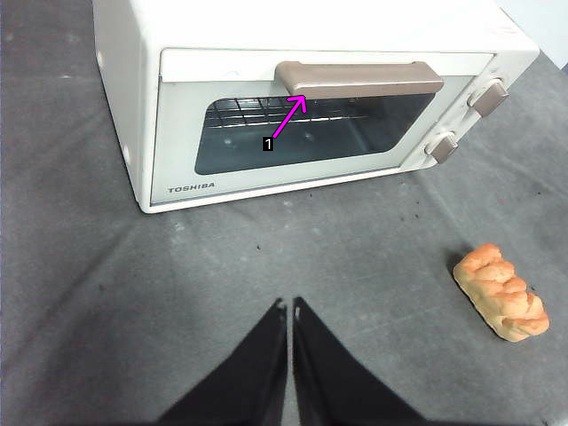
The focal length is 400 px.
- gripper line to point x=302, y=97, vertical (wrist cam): 5.1 cm up.
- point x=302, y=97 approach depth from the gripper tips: 15.7 cm.
